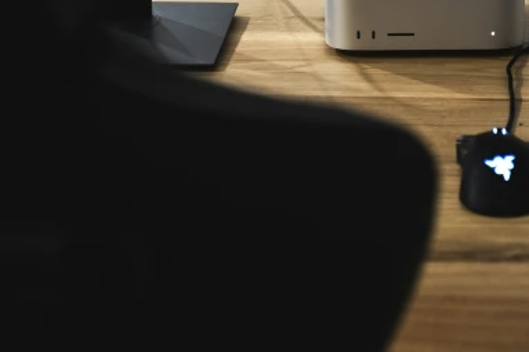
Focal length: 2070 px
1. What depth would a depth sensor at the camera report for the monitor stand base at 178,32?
I'd estimate 6.7 ft.
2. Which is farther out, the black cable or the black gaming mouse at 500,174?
I'd go with the black cable.
